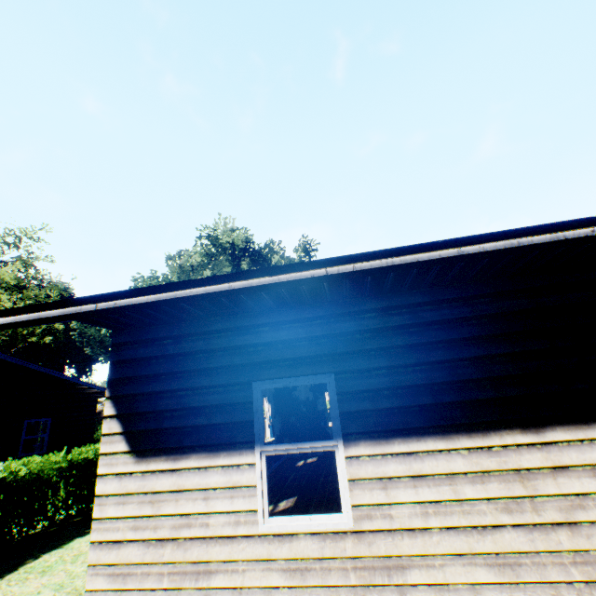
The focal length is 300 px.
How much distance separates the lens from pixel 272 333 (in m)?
3.95

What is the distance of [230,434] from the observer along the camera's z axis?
3654 millimetres

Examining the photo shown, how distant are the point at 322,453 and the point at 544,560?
412 inches

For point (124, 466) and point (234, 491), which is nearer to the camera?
point (234, 491)

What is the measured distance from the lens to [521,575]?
111 inches

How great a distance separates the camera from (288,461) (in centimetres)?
1181

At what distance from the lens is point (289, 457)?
12.5 m

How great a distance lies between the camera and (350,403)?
354 cm

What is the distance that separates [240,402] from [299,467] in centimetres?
841

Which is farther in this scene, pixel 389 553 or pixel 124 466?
pixel 124 466

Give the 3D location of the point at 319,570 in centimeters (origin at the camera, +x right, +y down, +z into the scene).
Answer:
(23, 283, 310)

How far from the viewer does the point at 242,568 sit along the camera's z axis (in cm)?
321

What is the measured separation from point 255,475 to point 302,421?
1005 cm

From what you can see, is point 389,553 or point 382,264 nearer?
point 382,264

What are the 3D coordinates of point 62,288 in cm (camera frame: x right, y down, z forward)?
(-4463, -186, 5656)

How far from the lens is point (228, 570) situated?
10.6ft

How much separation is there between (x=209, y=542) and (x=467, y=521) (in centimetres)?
276

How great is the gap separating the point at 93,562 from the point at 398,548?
3471 mm

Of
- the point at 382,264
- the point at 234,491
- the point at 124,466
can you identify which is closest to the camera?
the point at 382,264

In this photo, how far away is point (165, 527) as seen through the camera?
346 cm

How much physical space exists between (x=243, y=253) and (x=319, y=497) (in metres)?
35.3

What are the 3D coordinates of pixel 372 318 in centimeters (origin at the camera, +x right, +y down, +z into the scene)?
(95, 27, 379)

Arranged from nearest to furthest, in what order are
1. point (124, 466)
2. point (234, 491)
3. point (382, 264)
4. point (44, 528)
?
1. point (382, 264)
2. point (234, 491)
3. point (124, 466)
4. point (44, 528)
